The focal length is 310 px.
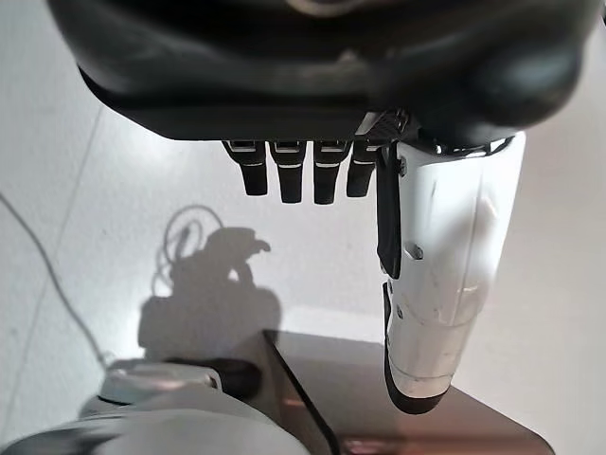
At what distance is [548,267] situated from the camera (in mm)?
869

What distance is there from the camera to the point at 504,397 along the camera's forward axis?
0.764 meters

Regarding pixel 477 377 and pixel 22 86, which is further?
pixel 477 377

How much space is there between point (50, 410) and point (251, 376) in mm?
309

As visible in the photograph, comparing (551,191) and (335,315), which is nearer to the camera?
(335,315)

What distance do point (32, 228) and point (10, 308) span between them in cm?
12.9

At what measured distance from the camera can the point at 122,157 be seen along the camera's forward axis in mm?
574

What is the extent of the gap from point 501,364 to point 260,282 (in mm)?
645

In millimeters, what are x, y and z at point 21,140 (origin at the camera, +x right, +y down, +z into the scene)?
(-501, -143, 527)

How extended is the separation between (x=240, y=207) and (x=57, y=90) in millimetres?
388

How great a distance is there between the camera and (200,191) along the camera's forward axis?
2.002ft

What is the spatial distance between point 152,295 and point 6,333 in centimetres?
21.1

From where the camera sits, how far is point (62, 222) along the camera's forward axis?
52.5 centimetres

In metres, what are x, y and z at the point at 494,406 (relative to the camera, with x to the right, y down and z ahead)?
(0.449, 0.446, 0.751)

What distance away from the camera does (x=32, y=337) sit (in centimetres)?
48.3

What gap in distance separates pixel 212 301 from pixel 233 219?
164 mm

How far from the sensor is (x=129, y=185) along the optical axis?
57.0cm

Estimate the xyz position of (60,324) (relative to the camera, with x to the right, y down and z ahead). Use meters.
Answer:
(-0.408, 0.163, 0.498)

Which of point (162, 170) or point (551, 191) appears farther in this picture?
point (551, 191)

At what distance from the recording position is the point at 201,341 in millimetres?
561

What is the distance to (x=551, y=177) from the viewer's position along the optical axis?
92.2cm
